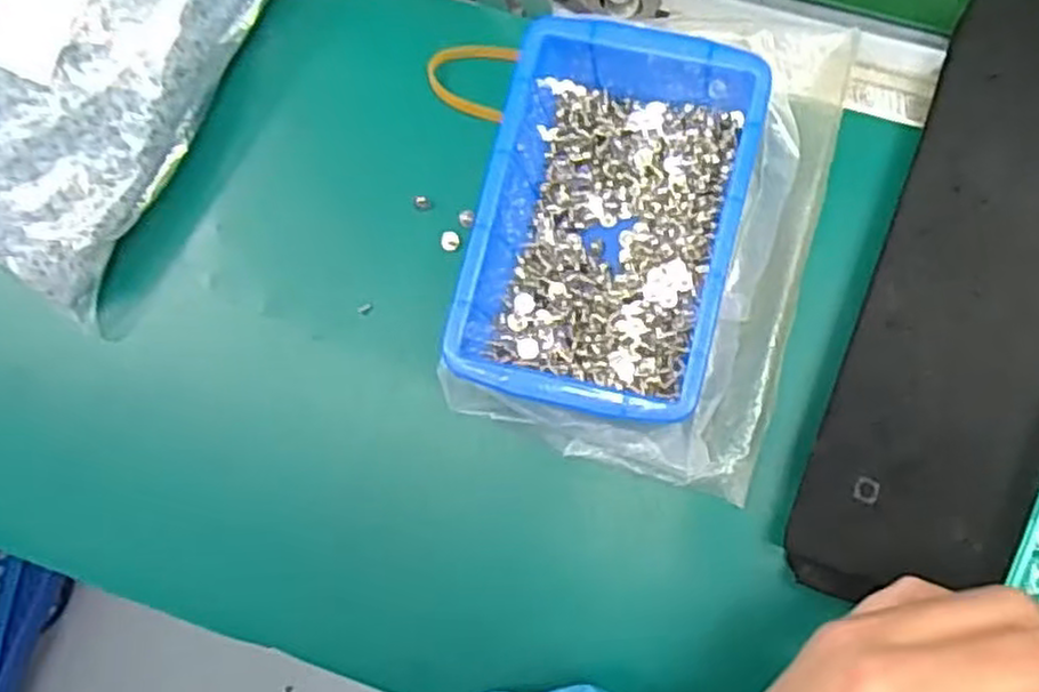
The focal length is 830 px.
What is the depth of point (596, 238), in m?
0.314
